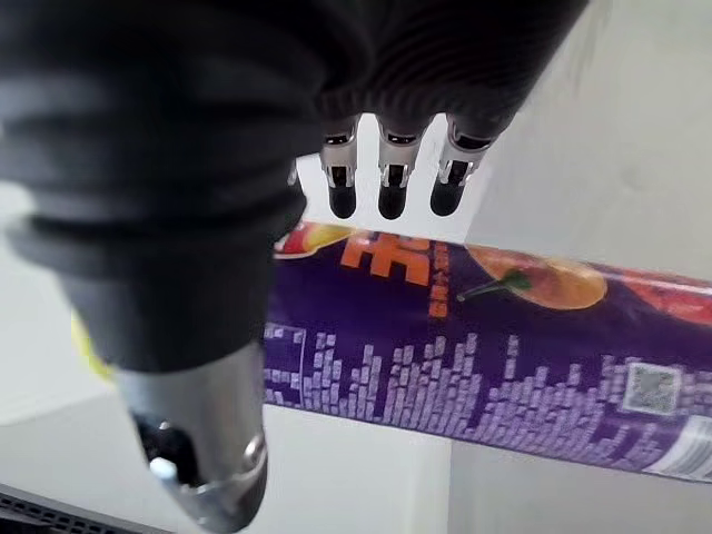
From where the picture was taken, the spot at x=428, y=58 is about 2.6 in away.
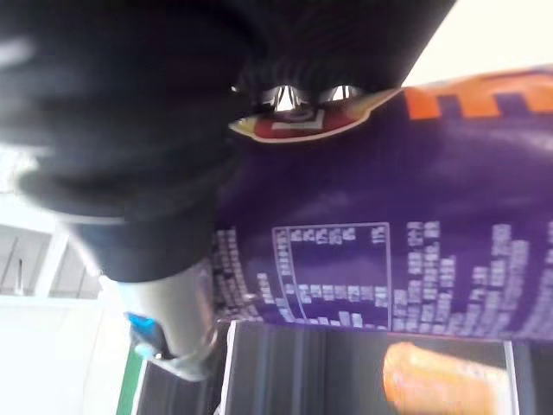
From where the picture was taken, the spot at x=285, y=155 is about 3.0 in away.
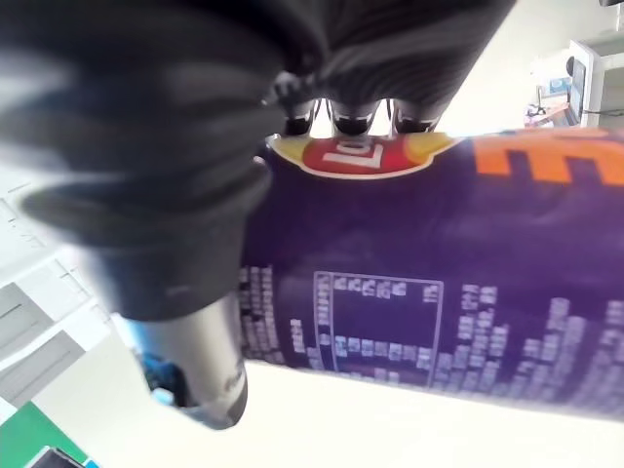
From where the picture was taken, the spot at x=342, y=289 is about 3.1 in away.
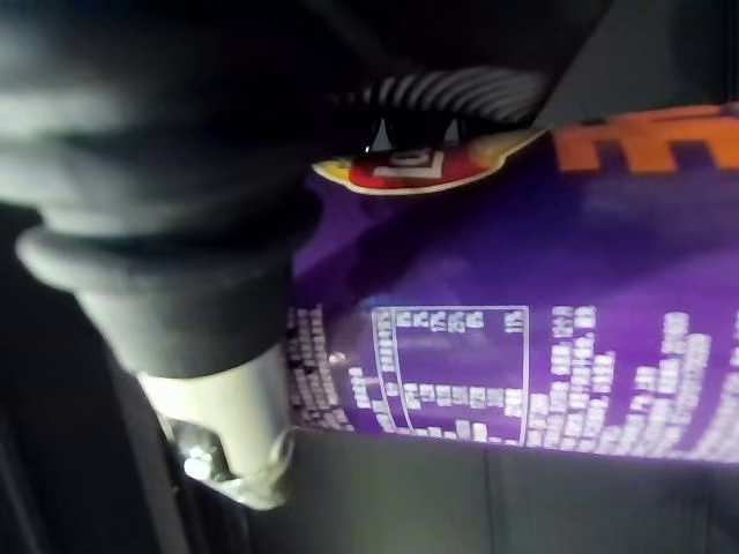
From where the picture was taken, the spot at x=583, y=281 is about 2.5 in away.
